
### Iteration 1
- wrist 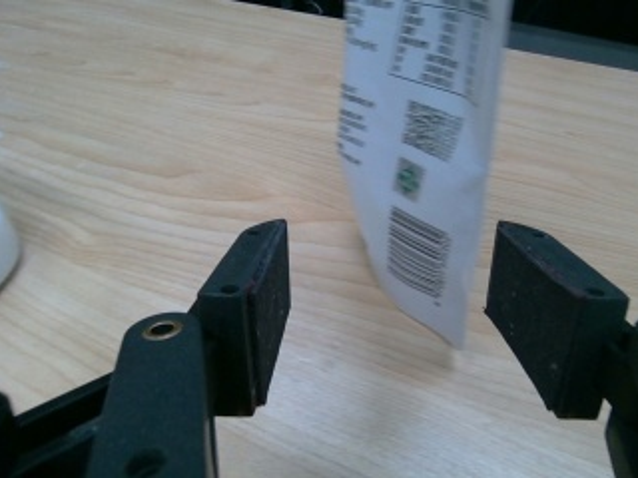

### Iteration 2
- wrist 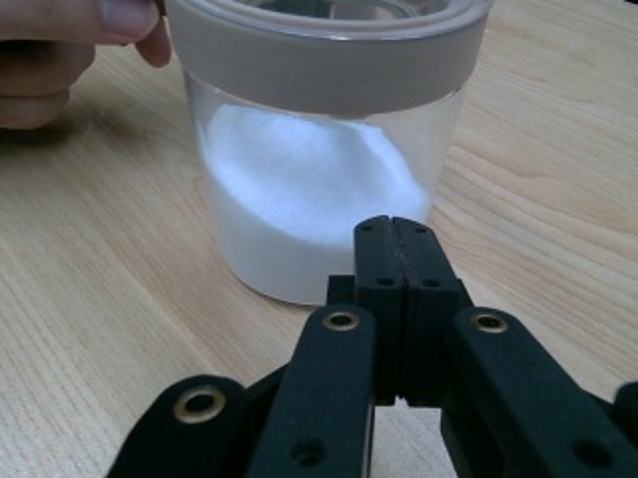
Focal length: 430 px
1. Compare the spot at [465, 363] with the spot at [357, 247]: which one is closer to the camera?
The spot at [465, 363]
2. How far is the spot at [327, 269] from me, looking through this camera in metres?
Approximately 0.120 m
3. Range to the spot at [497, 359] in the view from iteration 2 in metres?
Approximately 0.062 m
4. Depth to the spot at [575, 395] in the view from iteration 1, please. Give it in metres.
Approximately 0.073 m
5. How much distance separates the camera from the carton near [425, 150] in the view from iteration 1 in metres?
Approximately 0.139 m
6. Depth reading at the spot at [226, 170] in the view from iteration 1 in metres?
Approximately 0.258 m
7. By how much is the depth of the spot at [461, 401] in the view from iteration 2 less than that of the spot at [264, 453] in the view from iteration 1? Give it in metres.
0.067 m
